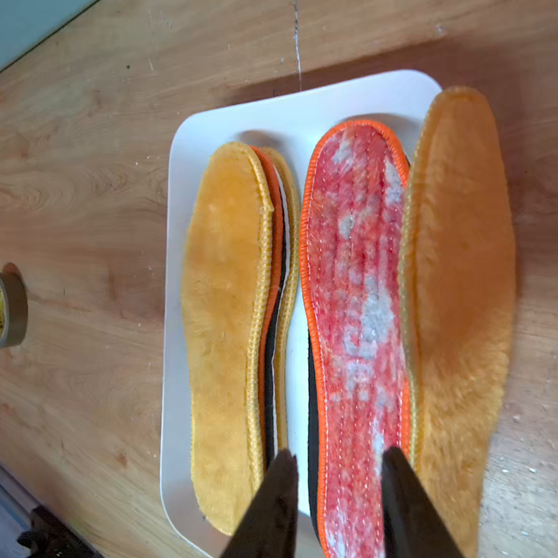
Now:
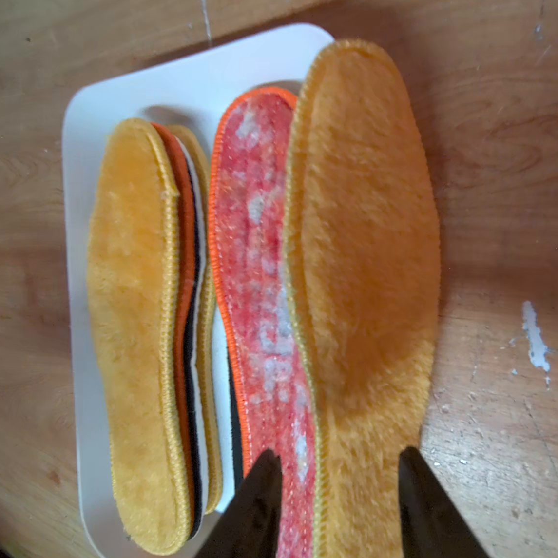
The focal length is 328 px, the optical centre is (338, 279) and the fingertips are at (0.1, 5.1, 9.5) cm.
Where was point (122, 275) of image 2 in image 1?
[216, 278]
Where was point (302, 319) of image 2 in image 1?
[411, 327]
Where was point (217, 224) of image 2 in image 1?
[308, 238]
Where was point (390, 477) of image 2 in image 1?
[466, 477]
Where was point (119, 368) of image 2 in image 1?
[208, 361]
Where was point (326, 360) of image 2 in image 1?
[428, 365]
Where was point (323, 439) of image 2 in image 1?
[418, 436]
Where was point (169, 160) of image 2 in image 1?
[266, 179]
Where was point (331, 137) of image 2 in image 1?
[443, 170]
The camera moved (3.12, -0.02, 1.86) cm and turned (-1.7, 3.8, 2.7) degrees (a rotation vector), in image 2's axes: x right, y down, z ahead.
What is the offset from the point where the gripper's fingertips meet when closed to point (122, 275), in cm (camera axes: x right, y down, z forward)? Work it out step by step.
In image 1: (216, 278)
Lens distortion: small
With the camera's turn undone = (216, 278) rotated by (1.7, -3.8, -2.7) degrees = (190, 275)
Parallax in x = 190 - 122 = 68 px
Pixels from centre = 190 - 338 = -148 px
Depth = (focal length * move right - pixels from centre * move ahead) / parallax = (328 * 3.12 - (-148) * 1.86) / 68 = (1023.36 - (-275.28)) / 68 = 1298.64 / 68 = 19.1 cm
Right of the camera = (x - centre x) * depth / focal length = (122 - 338) * 19.1 / 328 = -12.6 cm
Down from the camera = (y - centre y) * depth / focal length = (275 - 279) * 19.1 / 328 = -0.2 cm
Offset = (right, down, depth) - fingertips = (-12.6, -0.2, 19.1) - (0.1, 5.1, 9.5) = (-12.7, -5.3, 9.6) cm
Between the fingers? no
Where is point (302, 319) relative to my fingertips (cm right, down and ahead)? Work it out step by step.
In image 1: (411, 327)
Lens distortion: small
With the camera's turn undone = (411, 327) rotated by (1.7, -3.8, -2.7) degrees = (390, 314)
Parallax in x = 390 - 302 = 88 px
Pixels from centre = 390 - 338 = 52 px
Depth = (focal length * move right - pixels from centre * move ahead) / parallax = (328 * 3.12 - 52 * 1.86) / 88 = (1023.36 - 96.72) / 88 = 926.64 / 88 = 10.5 cm
Right of the camera = (x - centre x) * depth / focal length = (302 - 338) * 10.5 / 328 = -1.2 cm
Down from the camera = (y - centre y) * depth / focal length = (319 - 279) * 10.5 / 328 = 1.3 cm
Offset = (right, down, depth) - fingertips = (-1.2, 1.3, 10.5) - (0.1, 5.1, 9.5) = (-1.3, -3.8, 1.0) cm
Between the fingers? no
